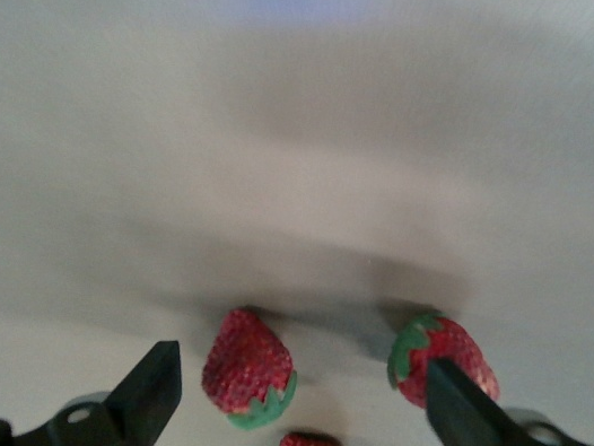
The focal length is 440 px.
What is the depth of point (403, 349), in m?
0.14
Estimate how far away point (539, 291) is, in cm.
15.3
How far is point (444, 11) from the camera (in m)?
0.12
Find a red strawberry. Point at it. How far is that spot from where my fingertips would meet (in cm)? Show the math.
Where the fingertips would meet: pixel (311, 353), depth: about 16.4 cm
Red strawberry: pixel (249, 374), depth: about 13.9 cm
Forward = object depth - fingertip depth = 13.9 - 16.4 = -2.5 cm
Right of the fingertips: about -1.8 cm
Down from the fingertips: about -0.3 cm
Distance = sqrt(forward^2 + right^2 + down^2) = sqrt((-2.5)^2 + (-1.8)^2 + (-0.3)^2) = 3.1 cm
